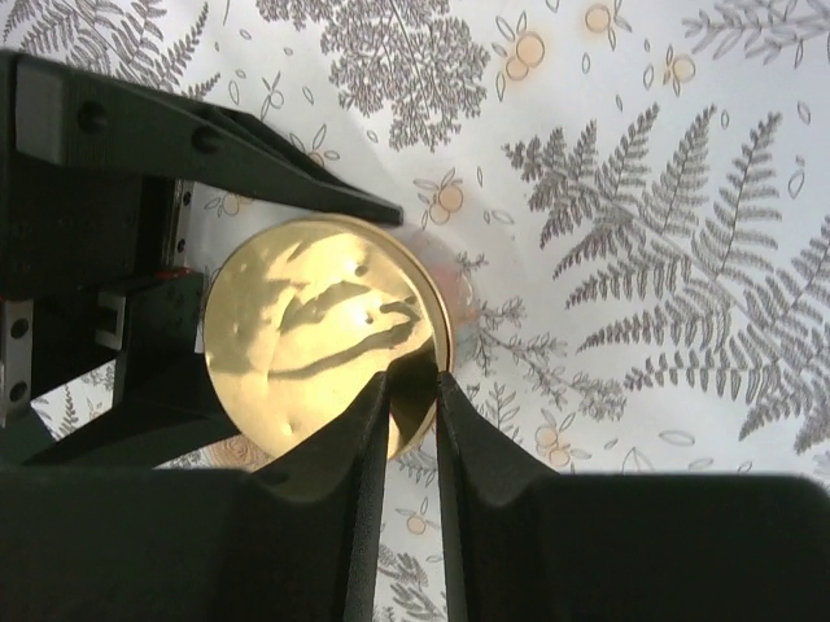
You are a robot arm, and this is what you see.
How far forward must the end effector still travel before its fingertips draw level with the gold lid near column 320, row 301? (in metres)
0.020 m
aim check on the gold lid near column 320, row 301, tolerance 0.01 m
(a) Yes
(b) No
(b) No
